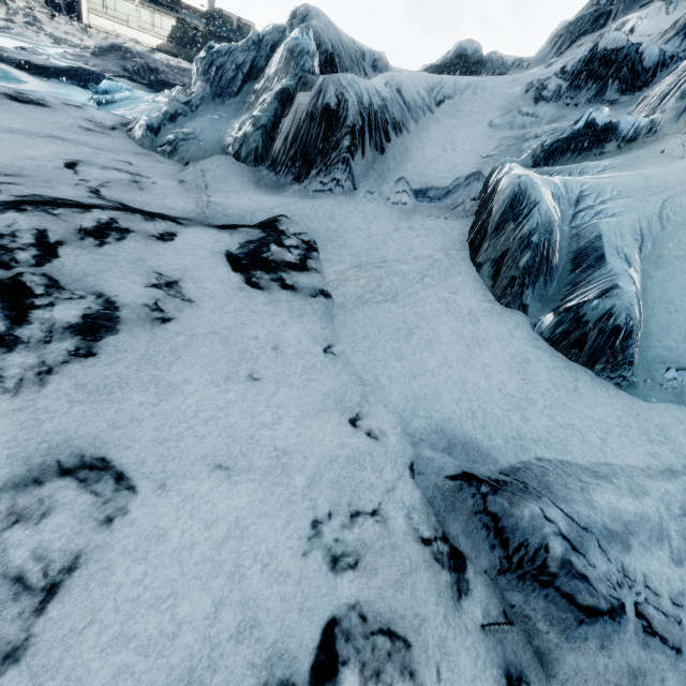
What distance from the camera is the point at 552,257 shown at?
5387 millimetres

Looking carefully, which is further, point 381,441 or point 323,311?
point 323,311

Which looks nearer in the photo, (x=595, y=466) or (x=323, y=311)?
(x=595, y=466)

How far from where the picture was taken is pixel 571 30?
1698cm

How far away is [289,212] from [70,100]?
1013 cm

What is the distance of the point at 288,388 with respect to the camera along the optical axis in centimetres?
405

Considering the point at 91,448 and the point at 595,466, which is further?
the point at 595,466

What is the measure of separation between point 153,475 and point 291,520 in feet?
3.88

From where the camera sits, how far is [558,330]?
489cm

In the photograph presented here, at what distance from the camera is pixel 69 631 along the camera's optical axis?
1.99 m

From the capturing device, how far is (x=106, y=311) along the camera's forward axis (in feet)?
12.8

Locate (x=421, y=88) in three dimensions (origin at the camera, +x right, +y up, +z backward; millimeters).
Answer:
(2550, 8239, -11102)

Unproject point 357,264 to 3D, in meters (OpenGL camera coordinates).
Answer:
(0.27, 1.47, -6.42)

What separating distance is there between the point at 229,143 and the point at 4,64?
41.6ft

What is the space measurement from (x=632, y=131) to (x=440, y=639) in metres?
10.2

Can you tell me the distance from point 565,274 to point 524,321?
1077mm

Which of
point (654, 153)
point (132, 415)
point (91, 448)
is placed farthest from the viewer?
point (654, 153)

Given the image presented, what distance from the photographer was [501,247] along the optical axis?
579cm

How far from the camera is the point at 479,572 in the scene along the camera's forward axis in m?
3.04

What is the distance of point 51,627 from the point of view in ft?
6.49

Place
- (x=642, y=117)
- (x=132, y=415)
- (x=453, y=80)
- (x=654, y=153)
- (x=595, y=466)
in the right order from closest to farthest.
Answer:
(x=132, y=415) < (x=595, y=466) < (x=654, y=153) < (x=642, y=117) < (x=453, y=80)

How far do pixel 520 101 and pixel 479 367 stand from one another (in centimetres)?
1128

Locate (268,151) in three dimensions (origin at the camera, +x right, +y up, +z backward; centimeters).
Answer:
(-212, 545, -977)
